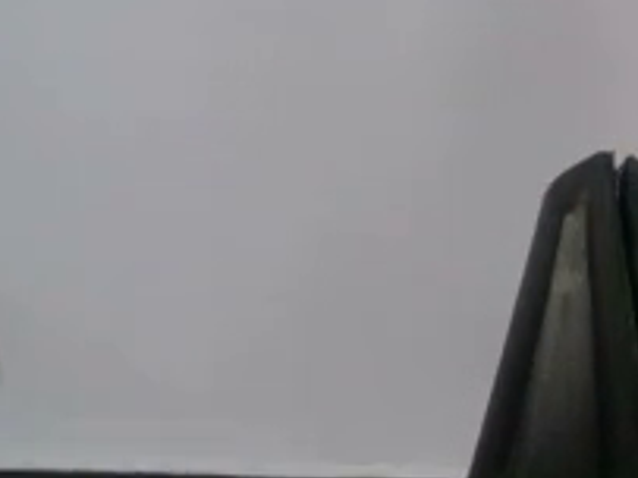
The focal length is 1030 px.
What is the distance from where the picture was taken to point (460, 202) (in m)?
0.661

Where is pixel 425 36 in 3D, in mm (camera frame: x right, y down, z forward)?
(62, -116, 582)

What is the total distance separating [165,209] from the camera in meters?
0.700

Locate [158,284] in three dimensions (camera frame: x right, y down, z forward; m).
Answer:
(-0.106, 0.031, 0.750)

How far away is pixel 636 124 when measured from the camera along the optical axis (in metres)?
0.600

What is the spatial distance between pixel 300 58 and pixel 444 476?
1.366 ft

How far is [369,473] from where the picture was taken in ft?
2.875

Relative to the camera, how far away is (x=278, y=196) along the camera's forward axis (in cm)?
68.1

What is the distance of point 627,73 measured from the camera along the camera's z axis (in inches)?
22.72

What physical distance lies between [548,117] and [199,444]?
0.428 metres

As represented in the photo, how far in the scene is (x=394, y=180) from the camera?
65.7 centimetres

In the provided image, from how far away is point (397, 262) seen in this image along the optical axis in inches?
27.81

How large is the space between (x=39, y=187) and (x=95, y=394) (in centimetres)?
21.1

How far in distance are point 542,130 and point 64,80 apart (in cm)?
28.2

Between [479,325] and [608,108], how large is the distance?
20.8 centimetres

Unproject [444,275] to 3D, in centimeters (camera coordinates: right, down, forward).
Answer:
(8.8, 2.4, 70.7)

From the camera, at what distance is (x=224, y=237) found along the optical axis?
71.1 cm
